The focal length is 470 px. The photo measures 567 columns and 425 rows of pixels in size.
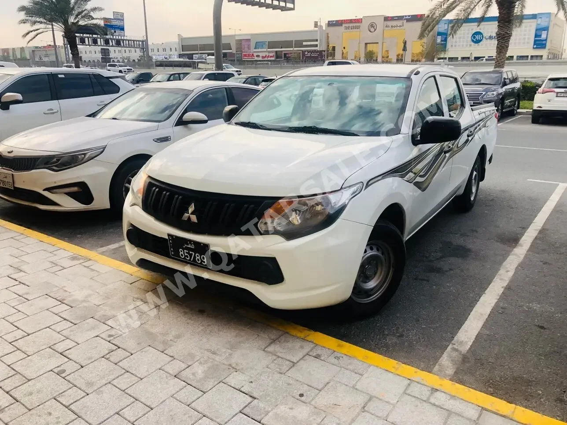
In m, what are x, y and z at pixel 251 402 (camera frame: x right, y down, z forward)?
(-0.17, 1.01, 2.54)

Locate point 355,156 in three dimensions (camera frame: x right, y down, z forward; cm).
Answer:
(49, -38, 325)

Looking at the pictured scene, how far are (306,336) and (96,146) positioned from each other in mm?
3255

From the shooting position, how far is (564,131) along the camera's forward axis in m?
13.5

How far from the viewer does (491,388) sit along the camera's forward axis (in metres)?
2.69

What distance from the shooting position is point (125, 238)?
11.9 feet

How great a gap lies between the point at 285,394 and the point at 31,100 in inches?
286

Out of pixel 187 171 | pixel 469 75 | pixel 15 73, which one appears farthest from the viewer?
pixel 469 75

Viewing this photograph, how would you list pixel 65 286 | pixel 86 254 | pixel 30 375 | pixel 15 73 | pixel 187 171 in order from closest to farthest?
1. pixel 30 375
2. pixel 187 171
3. pixel 65 286
4. pixel 86 254
5. pixel 15 73

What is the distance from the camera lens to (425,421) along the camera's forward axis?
241 centimetres

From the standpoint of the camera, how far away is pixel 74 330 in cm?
321

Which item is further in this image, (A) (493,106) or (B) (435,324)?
(A) (493,106)

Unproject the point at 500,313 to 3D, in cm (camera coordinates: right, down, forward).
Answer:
(163, 75, 355)

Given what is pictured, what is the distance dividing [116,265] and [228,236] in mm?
1786

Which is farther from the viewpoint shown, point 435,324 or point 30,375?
point 435,324

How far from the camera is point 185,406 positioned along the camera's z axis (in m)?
2.50

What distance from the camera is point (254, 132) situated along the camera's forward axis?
404cm

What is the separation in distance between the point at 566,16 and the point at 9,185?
23.7 metres

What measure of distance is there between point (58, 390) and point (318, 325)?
168 centimetres

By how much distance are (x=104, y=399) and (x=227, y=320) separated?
1024 mm

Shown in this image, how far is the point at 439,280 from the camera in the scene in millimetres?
4094

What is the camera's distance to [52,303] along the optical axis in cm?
357

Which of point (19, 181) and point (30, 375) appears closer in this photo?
point (30, 375)
